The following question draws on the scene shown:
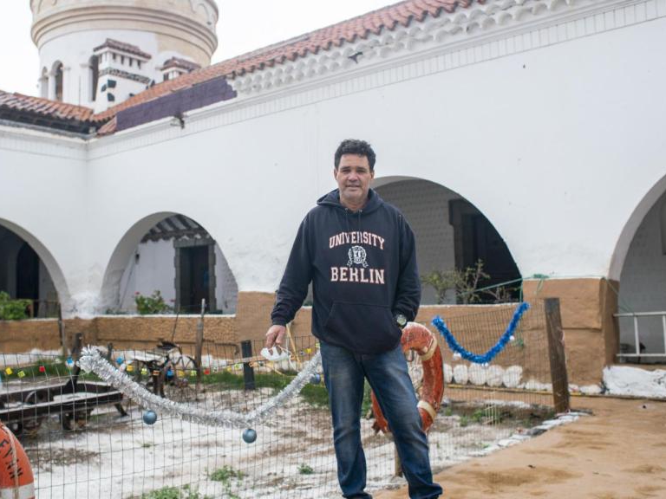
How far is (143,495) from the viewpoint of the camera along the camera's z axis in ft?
14.0

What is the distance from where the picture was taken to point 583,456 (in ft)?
15.0

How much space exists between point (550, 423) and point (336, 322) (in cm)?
349

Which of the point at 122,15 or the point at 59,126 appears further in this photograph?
the point at 122,15

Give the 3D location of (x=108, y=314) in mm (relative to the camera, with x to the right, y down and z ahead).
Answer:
(-4055, 1170, 12205)

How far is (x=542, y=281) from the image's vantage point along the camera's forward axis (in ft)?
24.8

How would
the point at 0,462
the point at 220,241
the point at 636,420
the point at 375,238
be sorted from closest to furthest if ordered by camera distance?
the point at 0,462 → the point at 375,238 → the point at 636,420 → the point at 220,241

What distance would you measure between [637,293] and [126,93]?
35.6ft

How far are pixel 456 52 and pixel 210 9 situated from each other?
483 inches

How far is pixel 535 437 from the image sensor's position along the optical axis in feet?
16.8

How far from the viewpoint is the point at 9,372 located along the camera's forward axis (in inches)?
170

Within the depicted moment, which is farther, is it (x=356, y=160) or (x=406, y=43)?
(x=406, y=43)

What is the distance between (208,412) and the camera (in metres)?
3.77

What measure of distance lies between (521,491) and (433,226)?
7.91 metres

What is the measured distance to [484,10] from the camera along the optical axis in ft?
25.7

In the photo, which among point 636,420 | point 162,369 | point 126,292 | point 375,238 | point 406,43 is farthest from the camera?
point 126,292

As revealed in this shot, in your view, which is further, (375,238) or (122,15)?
(122,15)

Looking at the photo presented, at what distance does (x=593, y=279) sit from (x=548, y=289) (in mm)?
477

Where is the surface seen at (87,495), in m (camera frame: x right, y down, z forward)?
(-1.62, 1.63, 4.44)

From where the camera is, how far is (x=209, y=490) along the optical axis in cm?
440

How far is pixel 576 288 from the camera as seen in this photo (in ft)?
24.1

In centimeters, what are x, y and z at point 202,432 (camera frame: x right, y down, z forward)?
(-125, 176, 651)

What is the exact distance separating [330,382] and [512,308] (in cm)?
519
